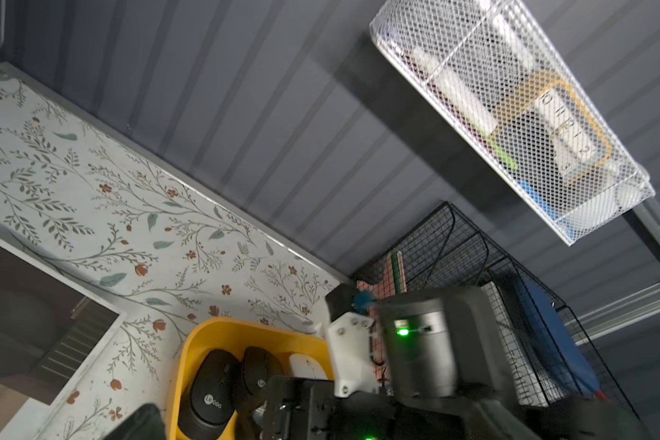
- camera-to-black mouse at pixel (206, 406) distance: 33.8 cm
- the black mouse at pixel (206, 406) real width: 5.5 cm
